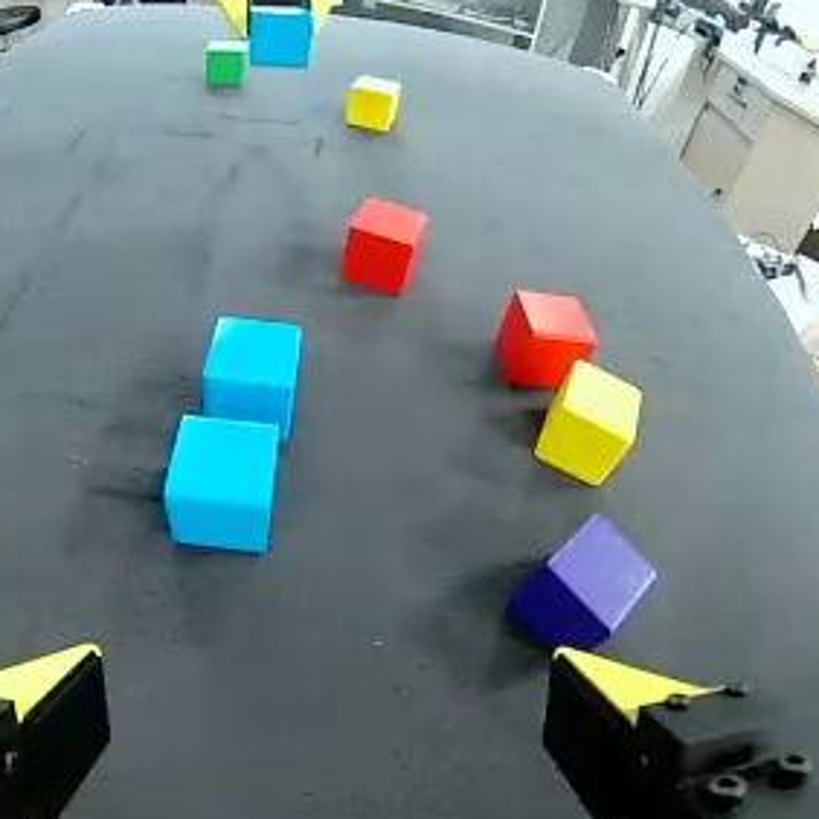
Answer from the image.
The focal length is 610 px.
If the purple cube @ [591, 588] and the blue cube @ [222, 471] were packed into a tray keeping their left-to-right order from the photo, which end would the blue cube @ [222, 471] go in, left or right?
=> left
Assuming the lens faces north, is the yellow cube @ [591, 428] west or east of the blue cube @ [222, 471]?
=> east
If a gradient fades the image to black at its bottom edge, which of the red cube @ [544, 335] or the blue cube @ [222, 471] would be dimmed more?
=> the blue cube
If the items were listed from top to bottom as they appear in the image, would the blue cube @ [222, 471] come after the red cube @ [544, 335]?
=> yes
Suppose the robot wants the yellow cube @ [591, 428] dead centre in its view. Should it rotate the camera right or left?
=> right
